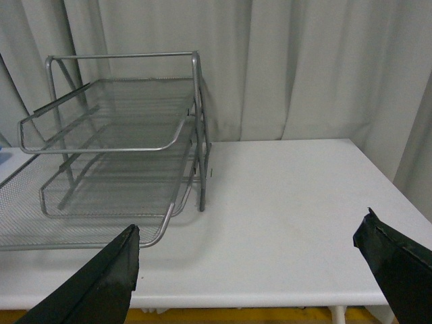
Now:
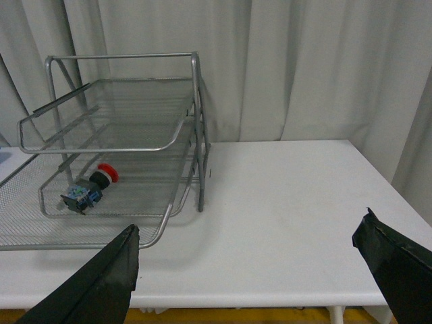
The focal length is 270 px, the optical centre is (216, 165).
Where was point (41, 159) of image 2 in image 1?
[42, 159]
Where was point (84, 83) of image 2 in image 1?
[84, 83]
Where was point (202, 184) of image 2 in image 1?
[203, 184]
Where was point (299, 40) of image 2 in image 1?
[300, 38]
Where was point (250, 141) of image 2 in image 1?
[251, 140]
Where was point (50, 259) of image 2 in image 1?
[51, 259]
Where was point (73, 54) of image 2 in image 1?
[74, 54]
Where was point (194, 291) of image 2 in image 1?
[196, 291]
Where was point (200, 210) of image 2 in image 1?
[201, 209]
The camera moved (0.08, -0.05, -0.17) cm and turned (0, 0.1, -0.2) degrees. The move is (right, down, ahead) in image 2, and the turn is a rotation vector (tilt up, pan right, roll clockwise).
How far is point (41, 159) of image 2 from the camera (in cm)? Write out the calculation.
Match in image 1: (42, 159)
Lens distortion: small
With the camera's turn undone = (42, 159) rotated by (0, -0.1, 0.2) degrees = (41, 158)
Parallax in y = 158 − 159 = -1 px, too small to triangulate
Depth by eye ≈ 47.1 cm
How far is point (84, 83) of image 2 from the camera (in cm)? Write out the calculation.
Match in image 1: (84, 83)
Lens distortion: small
With the camera's turn undone = (84, 83) rotated by (0, -0.1, 0.2) degrees = (84, 82)
Parallax in y = 82 − 83 = -1 px, too small to triangulate
Depth by eye ≈ 67.1 cm
